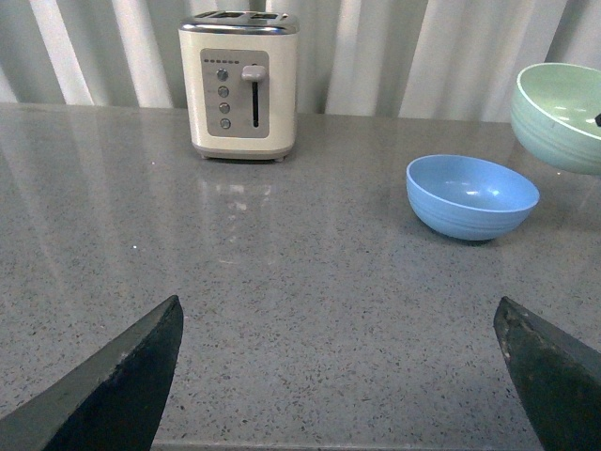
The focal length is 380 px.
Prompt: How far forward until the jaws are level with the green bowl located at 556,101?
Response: 347 mm ahead.

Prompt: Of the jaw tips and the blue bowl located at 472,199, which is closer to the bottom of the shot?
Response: The jaw tips are nearer the bottom of the shot than the blue bowl located at 472,199.

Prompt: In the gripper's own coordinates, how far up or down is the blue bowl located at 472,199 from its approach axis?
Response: The gripper should go 119 mm down.

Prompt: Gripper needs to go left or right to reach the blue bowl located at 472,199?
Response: Confirmed: right.

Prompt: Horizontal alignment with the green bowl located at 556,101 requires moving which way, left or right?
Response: Right, no doubt.

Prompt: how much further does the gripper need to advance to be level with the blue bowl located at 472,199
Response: 322 mm ahead.

